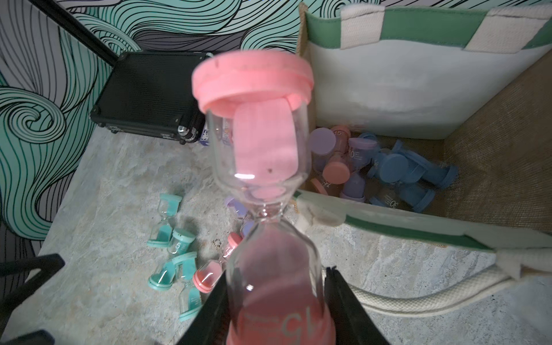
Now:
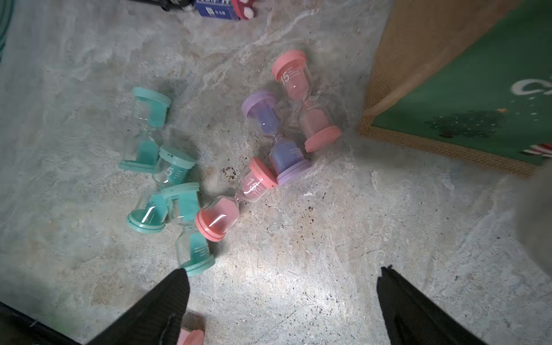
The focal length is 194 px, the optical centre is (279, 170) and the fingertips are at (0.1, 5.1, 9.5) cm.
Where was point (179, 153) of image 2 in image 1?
[185, 232]
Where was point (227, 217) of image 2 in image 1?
[213, 274]
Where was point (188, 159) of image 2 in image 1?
[190, 236]
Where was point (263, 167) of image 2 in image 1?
[235, 238]
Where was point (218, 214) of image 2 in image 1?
[208, 273]
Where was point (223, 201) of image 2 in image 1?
[212, 263]
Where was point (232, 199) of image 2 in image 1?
[217, 261]
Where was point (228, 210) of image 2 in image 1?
[214, 270]
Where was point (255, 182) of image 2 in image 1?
[230, 249]
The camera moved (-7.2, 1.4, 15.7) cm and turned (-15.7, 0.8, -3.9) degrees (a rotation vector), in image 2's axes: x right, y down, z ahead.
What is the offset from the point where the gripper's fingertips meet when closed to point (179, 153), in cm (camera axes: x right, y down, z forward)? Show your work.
In image 1: (185, 232)
Lens distortion: small, but non-square pixels can throw off triangulation
Depth ≈ 25.0 cm
Right of the camera ≈ -12.9 cm
Down from the camera ≈ -2.0 cm
Offset = (right, down, depth) − fingertips = (-12.9, -2.0, 25.0) − (0.1, 5.1, 9.5) = (-13.0, -7.1, 15.5) cm
Is that point where the fingertips would close? no
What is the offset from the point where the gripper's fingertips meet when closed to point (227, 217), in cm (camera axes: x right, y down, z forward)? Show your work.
In image 1: (213, 274)
Lens distortion: small
Without the rotation = (213, 274) rotated by (15.7, -0.8, 3.9) degrees = (212, 209)
Shift in x = 212 − 227 = -15 px
Pixels from centre = 212 − 279 = -67 px
Depth = (focal length × move right − pixels from centre × move ahead) ÷ shift = (194 × (-7.2) − (-67) × 15.7) ÷ (-15) = (-1396.8 − (-1051.9)) ÷ (-15) = -344.9 ÷ (-15) = 23.0 cm
Right of the camera ≈ -6.1 cm
Down from the camera ≈ 5.2 cm
Offset = (right, down, depth) − fingertips = (-6.1, 5.2, 23.0) − (0.1, 5.1, 9.5) = (-6.2, 0.1, 13.5) cm
Is that point where the fingertips would close? no
